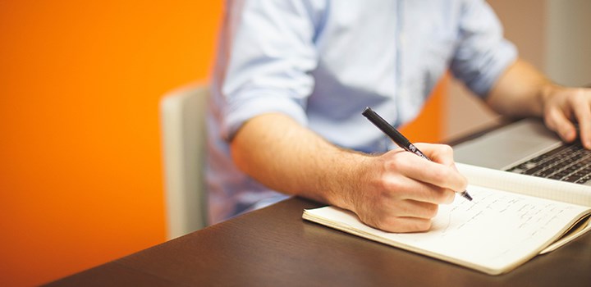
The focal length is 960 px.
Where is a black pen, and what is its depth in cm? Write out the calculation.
Position in the image: (400, 138)
Opposite edges: (365, 110), (471, 199)
Size in the image = √((471 − 365)² + (199 − 110)²) = 138 px
Real size ≈ 14.1 cm
Distance = focal length × real size ÷ size in the image = 960 × 14.1 ÷ 138 = 98.1 cm
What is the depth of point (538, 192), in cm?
103.2
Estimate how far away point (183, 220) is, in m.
1.37
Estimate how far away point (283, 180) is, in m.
1.12
